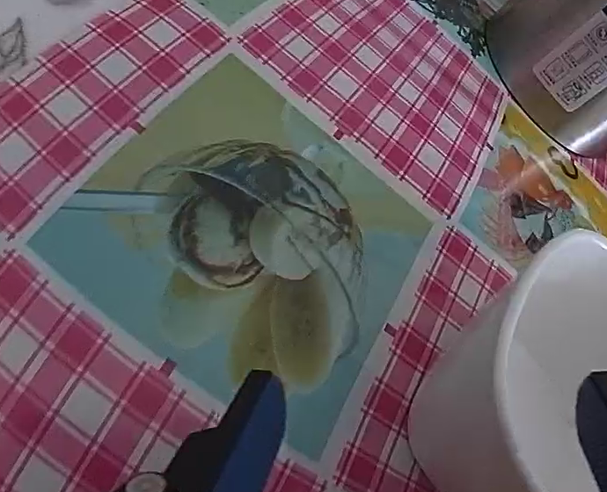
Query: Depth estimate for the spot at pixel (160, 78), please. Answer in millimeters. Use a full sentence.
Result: Along the camera's viewing axis, the spot at pixel (160, 78) is 196 mm out.
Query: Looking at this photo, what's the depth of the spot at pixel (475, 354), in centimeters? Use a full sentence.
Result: The depth of the spot at pixel (475, 354) is 14.2 cm.
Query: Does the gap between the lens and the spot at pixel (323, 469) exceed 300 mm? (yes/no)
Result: no
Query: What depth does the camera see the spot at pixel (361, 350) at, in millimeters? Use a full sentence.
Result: The camera is separated from the spot at pixel (361, 350) by 187 mm.
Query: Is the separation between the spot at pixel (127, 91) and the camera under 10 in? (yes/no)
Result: yes
